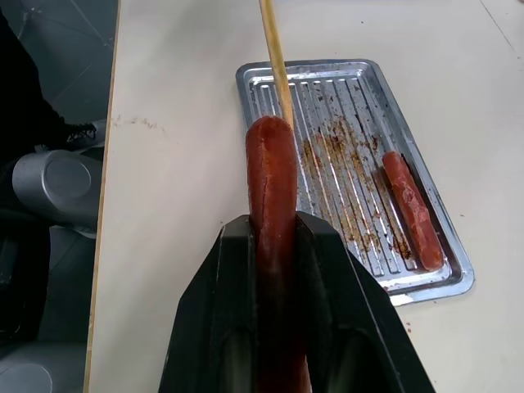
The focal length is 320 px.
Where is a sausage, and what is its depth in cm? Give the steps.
Pixel: (415, 213)
Endpoints: (391, 151), (437, 269)
Span in pixels = √((437 − 391)² + (269 − 151)²) = 127 px
Actual span ≈ 9.1 cm
Distance = focal length × actual span ÷ span in pixels = 320 × 9.1 ÷ 127 = 22.9 cm
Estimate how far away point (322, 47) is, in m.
0.315
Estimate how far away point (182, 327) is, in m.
0.060
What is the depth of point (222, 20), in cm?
33.4
